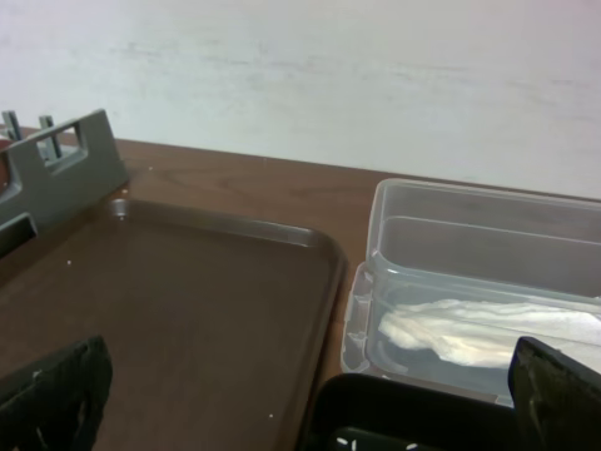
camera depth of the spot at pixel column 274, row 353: 306 millimeters
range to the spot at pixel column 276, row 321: 334 millimeters
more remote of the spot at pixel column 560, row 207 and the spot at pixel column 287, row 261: the spot at pixel column 287, row 261
